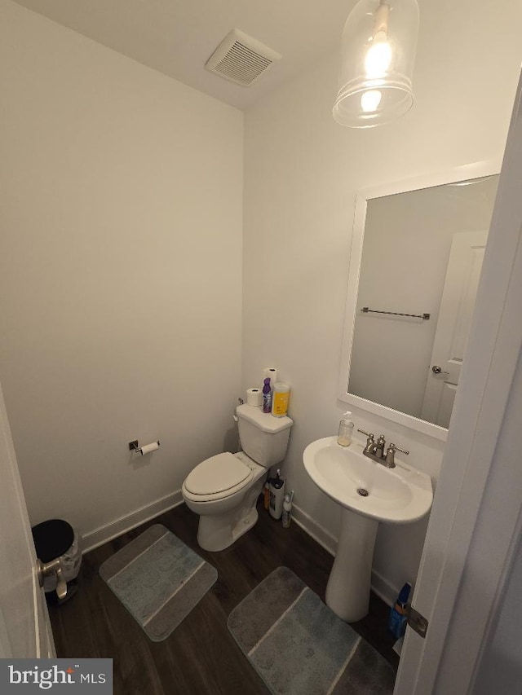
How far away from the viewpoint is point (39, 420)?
4.54ft

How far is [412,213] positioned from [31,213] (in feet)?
5.47

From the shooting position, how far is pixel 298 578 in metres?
1.52

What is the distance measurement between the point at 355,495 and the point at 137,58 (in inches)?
90.6

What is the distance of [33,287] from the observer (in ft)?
4.18

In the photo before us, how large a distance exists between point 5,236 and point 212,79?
1.31 meters

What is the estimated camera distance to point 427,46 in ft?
3.39

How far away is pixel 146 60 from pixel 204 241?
870mm

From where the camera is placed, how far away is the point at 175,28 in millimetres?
1194

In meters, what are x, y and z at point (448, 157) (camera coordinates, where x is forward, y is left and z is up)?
(1.04, -0.70, 0.72)

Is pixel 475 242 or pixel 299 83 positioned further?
pixel 299 83

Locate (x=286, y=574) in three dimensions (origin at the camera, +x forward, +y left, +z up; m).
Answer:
(1.54, -0.14, -1.27)

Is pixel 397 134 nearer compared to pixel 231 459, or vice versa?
pixel 397 134

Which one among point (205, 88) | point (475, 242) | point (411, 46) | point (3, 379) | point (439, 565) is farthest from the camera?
point (205, 88)

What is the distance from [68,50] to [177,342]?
4.66ft

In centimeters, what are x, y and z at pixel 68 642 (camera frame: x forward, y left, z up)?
(122, 85, -131)

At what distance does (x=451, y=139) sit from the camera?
1.02 m

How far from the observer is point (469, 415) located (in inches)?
16.5

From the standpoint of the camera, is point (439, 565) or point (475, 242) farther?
point (475, 242)

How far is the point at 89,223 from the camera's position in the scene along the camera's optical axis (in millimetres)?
1370

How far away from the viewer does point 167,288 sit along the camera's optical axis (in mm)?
1674

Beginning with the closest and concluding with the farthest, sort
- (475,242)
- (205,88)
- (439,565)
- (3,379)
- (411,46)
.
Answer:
(439,565), (411,46), (475,242), (3,379), (205,88)

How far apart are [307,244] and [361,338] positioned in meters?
0.61
